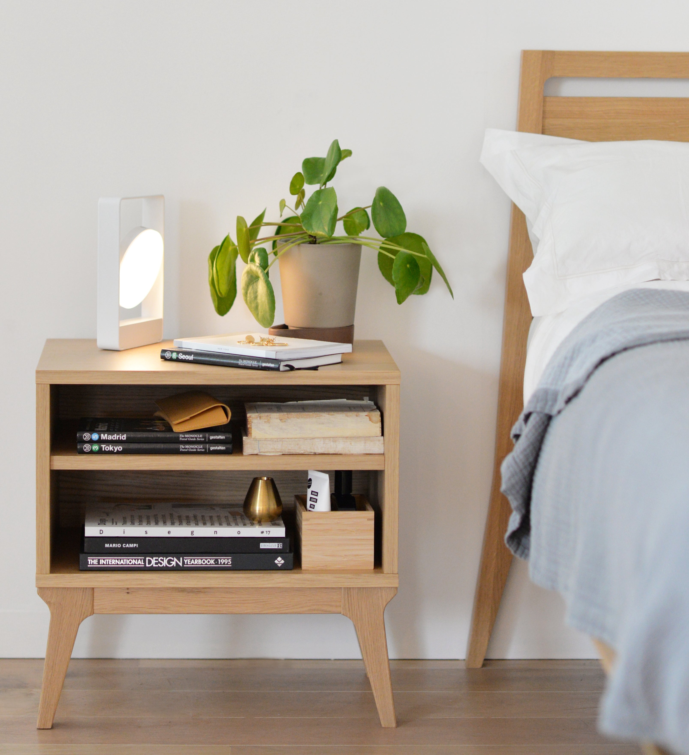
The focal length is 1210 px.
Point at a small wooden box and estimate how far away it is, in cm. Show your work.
Pixel: (336, 537)
Opposite edges: (297, 531), (373, 541)
Span in pixels = √((373 − 297)² + (541 − 531)²) = 77 px
True span ≈ 10.6 cm
Depth = focal length × true span / span in pixels = 1210 × 10.6 / 77 = 166.6 cm
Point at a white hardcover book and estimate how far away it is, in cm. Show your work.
Pixel: (174, 522)
Opposite edges: (87, 519), (283, 525)
Span in pixels = √((283 − 87)² + (525 − 519)²) = 196 px
True span ≈ 27.4 cm
Depth = focal length × true span / span in pixels = 1210 × 27.4 / 196 = 169.2 cm
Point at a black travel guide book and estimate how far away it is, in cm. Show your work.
Pixel: (146, 432)
Opposite edges: (79, 429), (230, 436)
Span in pixels = √((230 − 79)² + (436 − 429)²) = 151 px
True span ≈ 20.3 cm
Depth = focal length × true span / span in pixels = 1210 × 20.3 / 151 = 162.7 cm
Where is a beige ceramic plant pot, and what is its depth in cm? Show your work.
Pixel: (320, 285)
Opposite edges: (305, 327), (334, 244)
Span in pixels = √((334 − 305)² + (327 − 244)²) = 88 px
True span ≈ 12.7 cm
Depth = focal length × true span / span in pixels = 1210 × 12.7 / 88 = 174.6 cm
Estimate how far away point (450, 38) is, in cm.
182.2
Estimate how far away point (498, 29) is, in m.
1.822
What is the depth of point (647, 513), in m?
1.126
